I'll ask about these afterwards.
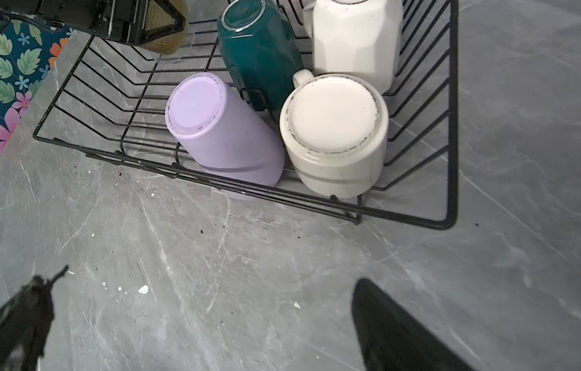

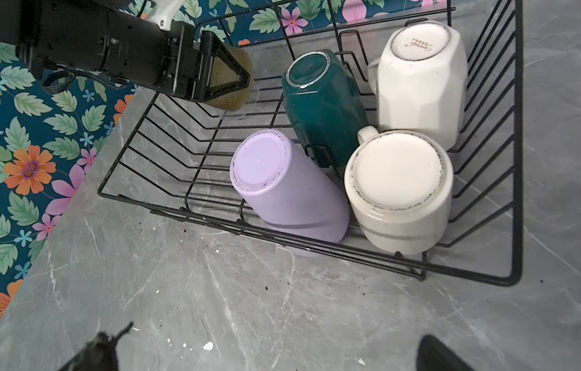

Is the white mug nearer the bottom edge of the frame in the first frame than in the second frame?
No.
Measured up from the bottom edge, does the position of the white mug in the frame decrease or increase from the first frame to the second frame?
Decrease.
